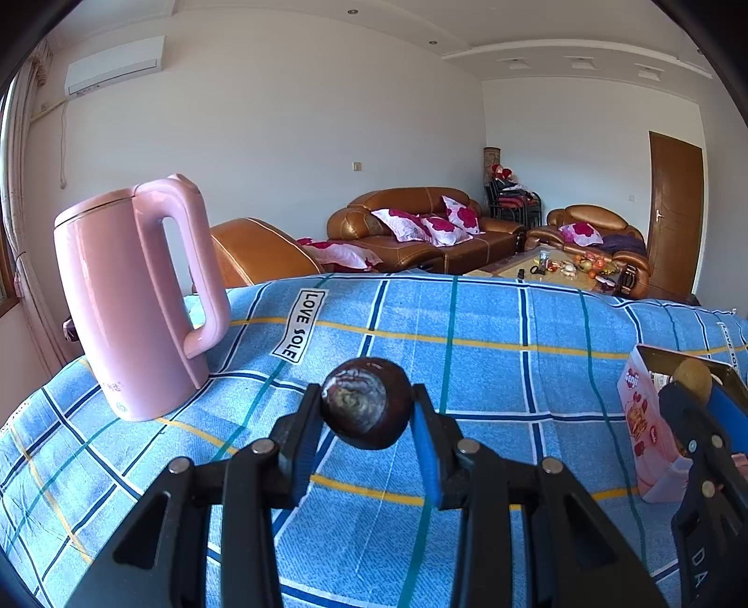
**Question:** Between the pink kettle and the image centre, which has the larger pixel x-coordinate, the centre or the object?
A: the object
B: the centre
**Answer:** B

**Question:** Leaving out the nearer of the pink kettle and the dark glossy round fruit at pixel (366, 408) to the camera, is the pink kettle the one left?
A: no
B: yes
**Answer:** B

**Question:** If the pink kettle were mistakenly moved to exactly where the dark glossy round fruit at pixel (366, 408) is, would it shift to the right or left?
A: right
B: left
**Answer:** A

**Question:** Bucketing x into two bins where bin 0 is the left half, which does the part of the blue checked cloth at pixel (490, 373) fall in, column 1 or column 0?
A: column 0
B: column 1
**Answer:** B

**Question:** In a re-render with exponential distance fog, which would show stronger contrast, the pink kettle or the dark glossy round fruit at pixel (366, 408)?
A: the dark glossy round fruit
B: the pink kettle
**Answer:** A

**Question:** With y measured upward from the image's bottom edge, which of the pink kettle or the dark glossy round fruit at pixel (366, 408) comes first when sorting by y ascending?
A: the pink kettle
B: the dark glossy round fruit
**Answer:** B

